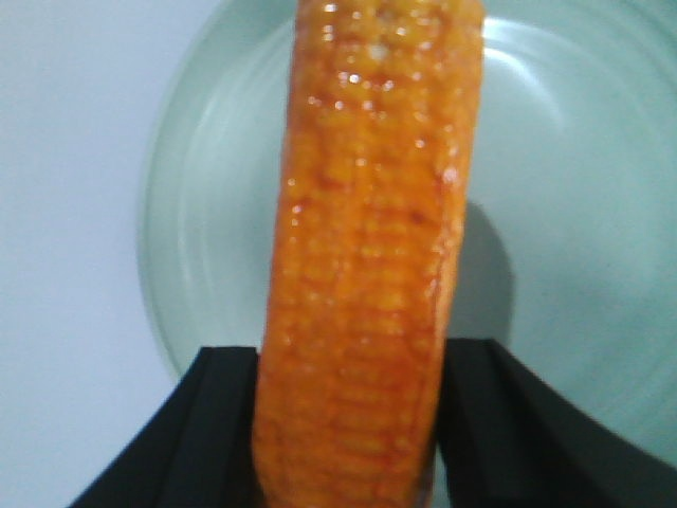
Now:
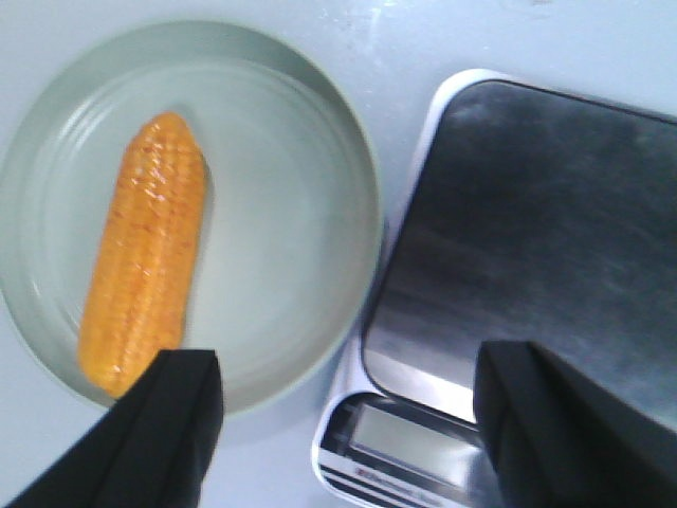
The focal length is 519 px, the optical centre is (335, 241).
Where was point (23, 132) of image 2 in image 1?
[174, 117]
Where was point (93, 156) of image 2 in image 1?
[265, 141]
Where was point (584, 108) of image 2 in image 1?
out of view
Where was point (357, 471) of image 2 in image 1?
out of view
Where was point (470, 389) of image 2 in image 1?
out of view
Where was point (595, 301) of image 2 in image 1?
out of view
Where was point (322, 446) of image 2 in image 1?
out of view
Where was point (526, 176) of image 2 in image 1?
out of view
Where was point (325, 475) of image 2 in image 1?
out of view
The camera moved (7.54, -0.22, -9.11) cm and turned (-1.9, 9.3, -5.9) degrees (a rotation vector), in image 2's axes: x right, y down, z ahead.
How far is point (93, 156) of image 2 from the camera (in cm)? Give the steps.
Match in image 1: (265, 141)
Lens distortion: small
With the camera's turn undone = (265, 141) rotated by (1.9, -9.3, 5.9) degrees = (188, 108)
Disparity in x = 188 - 93 = 95 px
Pixels from centre = 188 - 335 = -147 px
Depth = (focal length * move right - pixels from centre * move ahead) / disparity = (519 * 7.54 - (-147) * (-9.11)) / 95 = (3913.26 - 1339.17) / 95 = 2574.09 / 95 = 27.1 cm
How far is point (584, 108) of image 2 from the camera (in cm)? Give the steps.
Match in image 1: out of view, so can't triangulate
Estimated depth: about 21.4 cm
